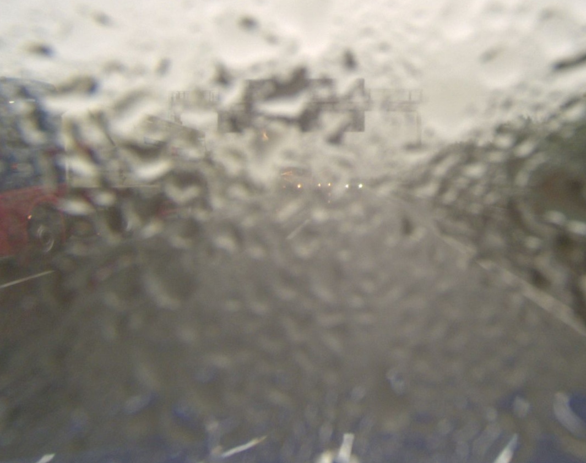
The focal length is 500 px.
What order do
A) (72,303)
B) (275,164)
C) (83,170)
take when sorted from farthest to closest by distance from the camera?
(275,164), (83,170), (72,303)

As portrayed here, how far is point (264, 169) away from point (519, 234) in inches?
636

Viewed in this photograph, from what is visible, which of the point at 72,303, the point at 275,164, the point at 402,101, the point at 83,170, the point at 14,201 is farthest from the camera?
the point at 402,101

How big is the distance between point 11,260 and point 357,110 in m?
38.6

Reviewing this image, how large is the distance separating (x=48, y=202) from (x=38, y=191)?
331mm

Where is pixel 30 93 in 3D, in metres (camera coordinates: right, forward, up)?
(-5.06, 10.29, 2.75)

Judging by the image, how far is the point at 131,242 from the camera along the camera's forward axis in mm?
13999

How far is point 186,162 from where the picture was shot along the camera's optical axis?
19.4 metres

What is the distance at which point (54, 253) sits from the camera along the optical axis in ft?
36.4

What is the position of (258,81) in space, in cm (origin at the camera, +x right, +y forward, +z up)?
(-277, 4411, 1337)

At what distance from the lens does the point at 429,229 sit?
14.9m

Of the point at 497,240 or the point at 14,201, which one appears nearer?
the point at 14,201

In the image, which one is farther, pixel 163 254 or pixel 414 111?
pixel 414 111

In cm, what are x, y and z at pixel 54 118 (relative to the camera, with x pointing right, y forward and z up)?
(-493, 1105, 244)

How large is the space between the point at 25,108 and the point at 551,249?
10.9 metres

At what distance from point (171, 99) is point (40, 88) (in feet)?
111

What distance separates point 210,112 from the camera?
4423cm

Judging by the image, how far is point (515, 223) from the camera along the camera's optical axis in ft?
37.2

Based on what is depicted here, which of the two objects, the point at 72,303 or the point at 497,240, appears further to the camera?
the point at 497,240

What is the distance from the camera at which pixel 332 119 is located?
43.6 metres

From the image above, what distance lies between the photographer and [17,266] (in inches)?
406

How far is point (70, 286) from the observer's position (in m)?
8.99

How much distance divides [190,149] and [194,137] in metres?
1.03
